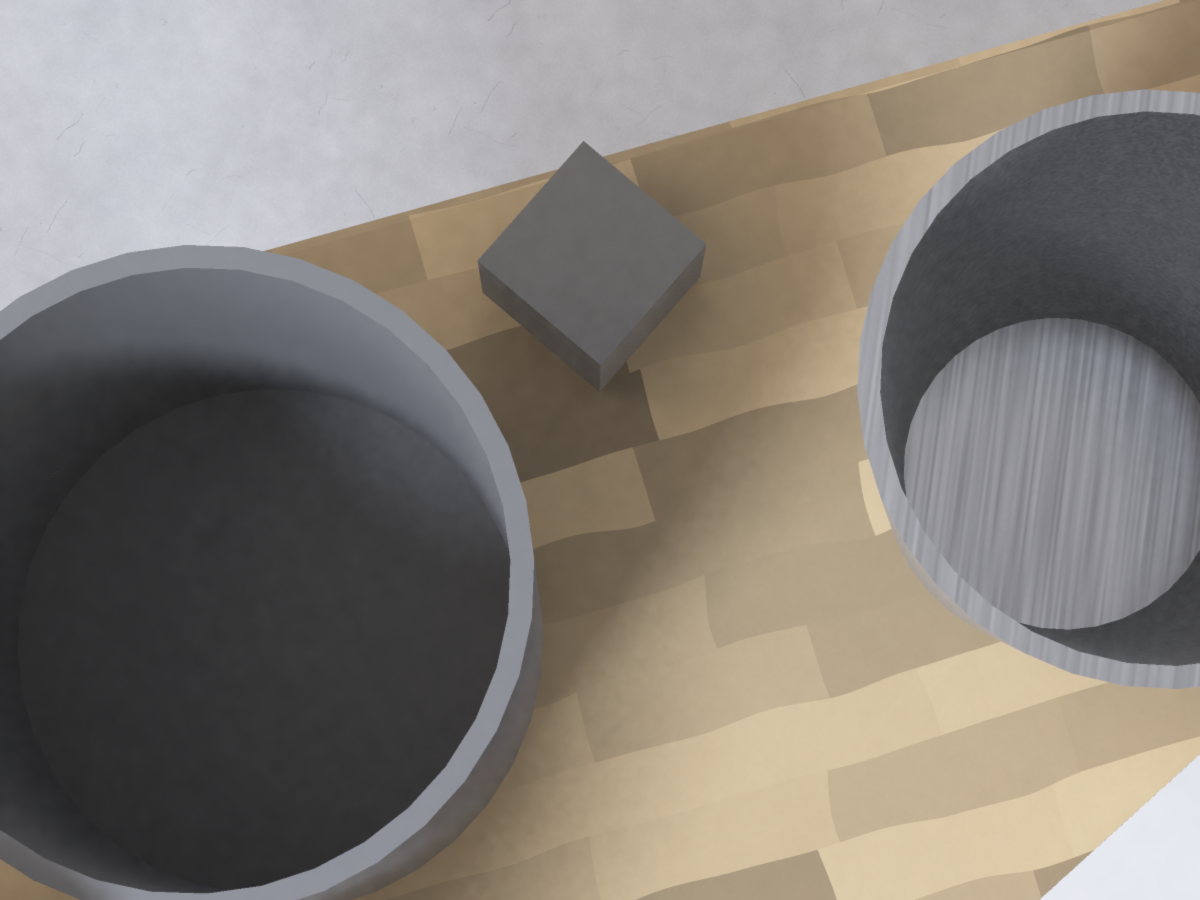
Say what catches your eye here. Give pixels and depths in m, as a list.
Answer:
- cube (591, 266): 0.464 m

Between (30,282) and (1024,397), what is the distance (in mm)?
771

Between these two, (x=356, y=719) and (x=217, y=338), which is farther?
(x=356, y=719)

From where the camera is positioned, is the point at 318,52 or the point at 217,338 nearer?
the point at 217,338

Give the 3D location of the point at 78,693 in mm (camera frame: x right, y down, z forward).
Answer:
(-82, 38, 475)

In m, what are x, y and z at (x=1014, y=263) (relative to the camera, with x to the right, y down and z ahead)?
(0.062, -0.028, 0.454)

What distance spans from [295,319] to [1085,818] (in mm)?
153

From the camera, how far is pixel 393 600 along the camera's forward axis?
1.565 feet

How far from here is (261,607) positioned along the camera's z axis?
477 millimetres

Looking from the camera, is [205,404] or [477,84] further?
[477,84]

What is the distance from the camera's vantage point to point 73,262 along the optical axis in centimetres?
119.5

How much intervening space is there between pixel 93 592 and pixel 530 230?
0.090 m

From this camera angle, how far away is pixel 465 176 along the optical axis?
1.202 m

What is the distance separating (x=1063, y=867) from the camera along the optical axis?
18.73 inches

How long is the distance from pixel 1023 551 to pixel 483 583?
85 mm

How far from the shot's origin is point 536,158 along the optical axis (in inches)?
47.36

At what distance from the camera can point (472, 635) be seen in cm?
47.6

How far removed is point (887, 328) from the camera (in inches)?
15.80
